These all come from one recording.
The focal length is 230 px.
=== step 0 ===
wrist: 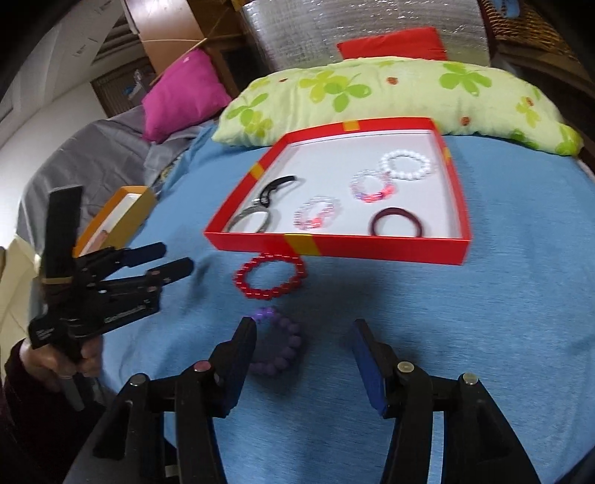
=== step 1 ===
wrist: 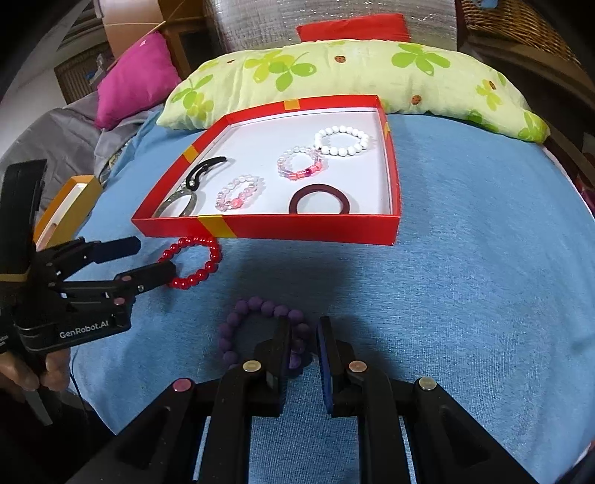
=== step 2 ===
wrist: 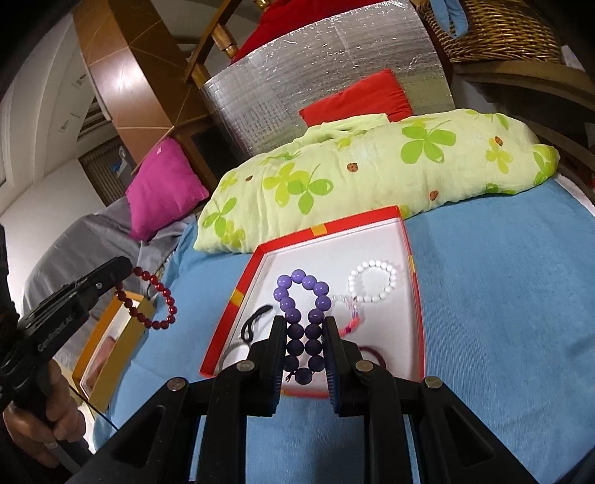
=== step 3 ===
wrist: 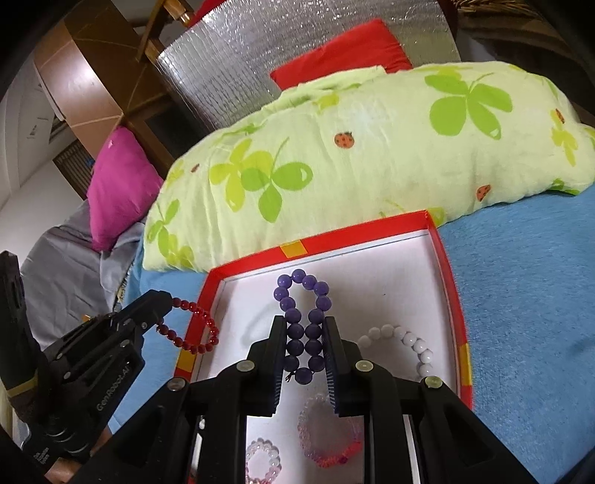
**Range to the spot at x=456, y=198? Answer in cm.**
16.5 centimetres

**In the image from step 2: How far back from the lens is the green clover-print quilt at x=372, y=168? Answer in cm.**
33.6 centimetres

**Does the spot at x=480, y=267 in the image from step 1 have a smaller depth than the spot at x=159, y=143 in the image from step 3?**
Yes

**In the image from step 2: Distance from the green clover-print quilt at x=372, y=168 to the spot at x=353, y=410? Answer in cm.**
35.3 centimetres

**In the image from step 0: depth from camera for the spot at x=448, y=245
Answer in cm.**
14.0 centimetres

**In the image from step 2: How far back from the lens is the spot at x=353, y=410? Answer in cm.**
6.5 centimetres

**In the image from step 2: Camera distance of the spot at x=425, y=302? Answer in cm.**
22.2 centimetres

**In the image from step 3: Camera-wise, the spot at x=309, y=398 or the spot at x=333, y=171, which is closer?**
The spot at x=309, y=398

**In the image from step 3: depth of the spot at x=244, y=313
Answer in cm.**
24.4 centimetres

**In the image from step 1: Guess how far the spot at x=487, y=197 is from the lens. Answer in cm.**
16.5 centimetres

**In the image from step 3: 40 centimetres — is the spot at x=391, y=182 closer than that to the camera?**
Yes

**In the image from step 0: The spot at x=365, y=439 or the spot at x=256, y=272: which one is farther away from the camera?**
The spot at x=256, y=272

